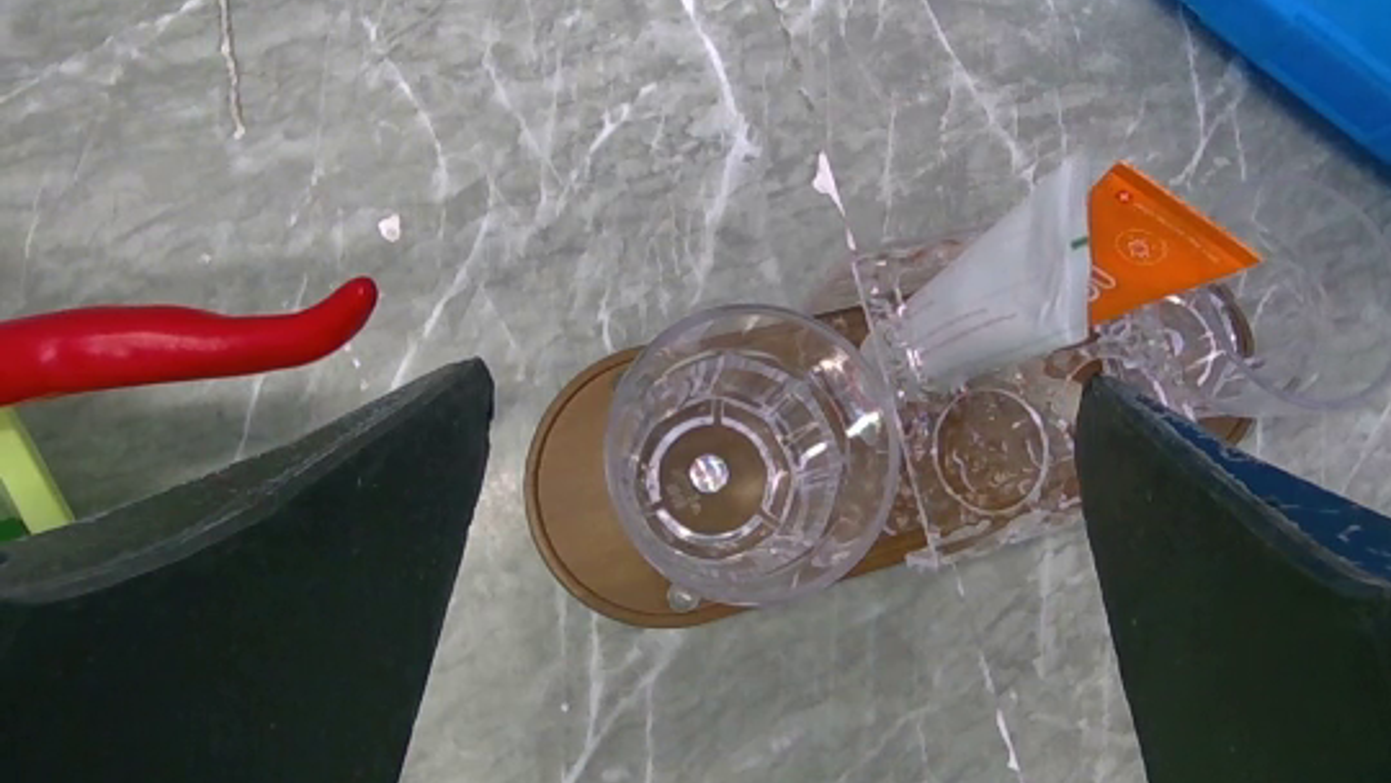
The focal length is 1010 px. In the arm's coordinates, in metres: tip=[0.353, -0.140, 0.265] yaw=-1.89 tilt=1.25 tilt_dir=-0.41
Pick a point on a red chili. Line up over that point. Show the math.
Red chili: at (94, 346)
Spot straight below the gripper: (655, 524)
Error right in the image ≈ -0.145 m
Error up in the image ≈ 0.030 m
Image right, in the arm's axes = (cos(yaw), sin(yaw)) = (cos(-1.89), sin(-1.89)) = (-0.314, -0.949)
Image up, in the arm's axes = (-sin(yaw), cos(yaw)) = (0.949, -0.314)
Move = error right × image right + error up × image up = -0.145 × (-0.314, -0.949) + 0.030 × (0.949, -0.314) = (0.074, 0.128) m
New position = tip + move = (0.353, -0.140) + (0.074, 0.128) = (0.427, -0.012) m
Distance to move = √(0.074² + 0.128²) = 0.148 m
Lined up already (within 0.02 m)? 0.148 ≥ 0.02, so no
